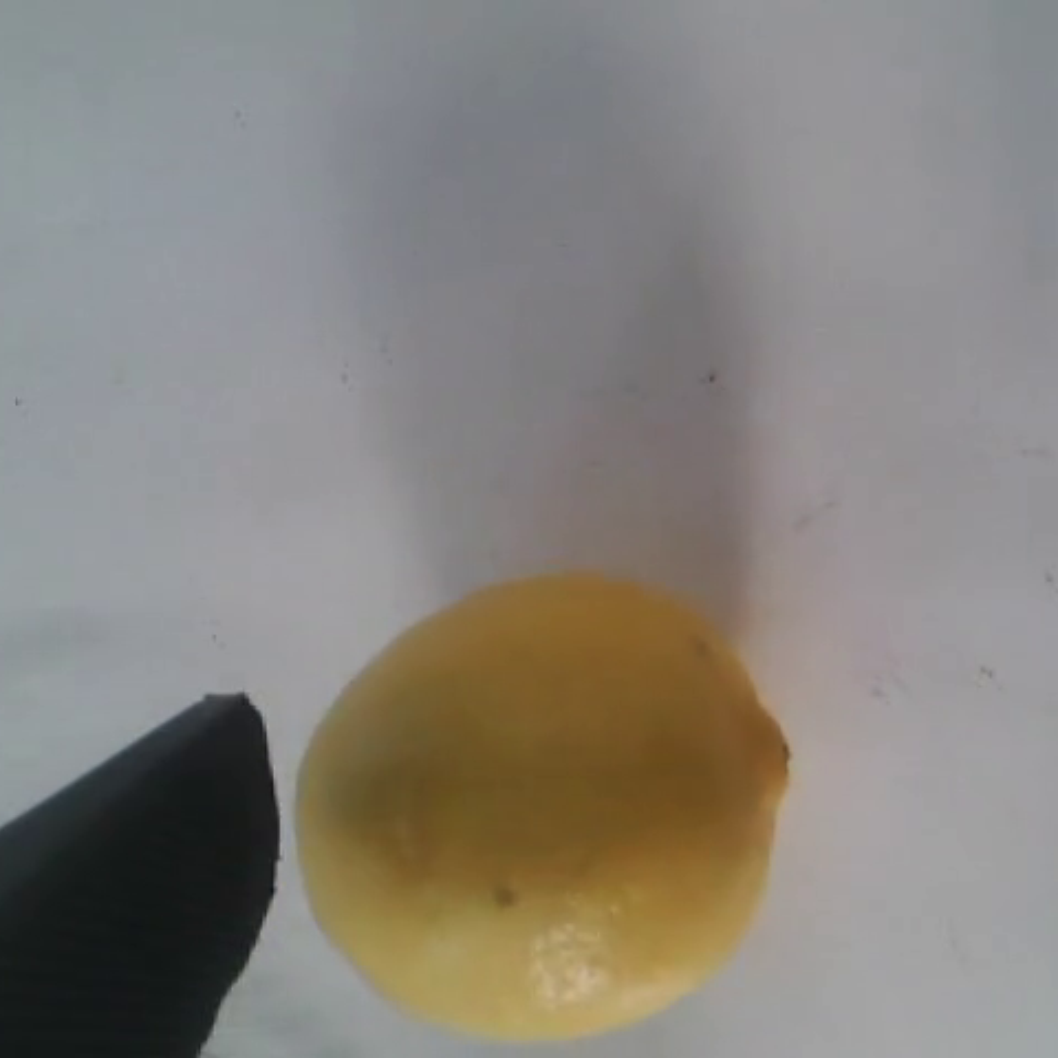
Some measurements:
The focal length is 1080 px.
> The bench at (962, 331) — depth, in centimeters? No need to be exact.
~16 centimeters
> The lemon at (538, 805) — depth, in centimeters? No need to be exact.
~12 centimeters
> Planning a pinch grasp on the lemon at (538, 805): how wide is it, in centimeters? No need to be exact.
~6 centimeters
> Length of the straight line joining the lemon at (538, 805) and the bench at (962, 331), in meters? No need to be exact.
~0.09 meters
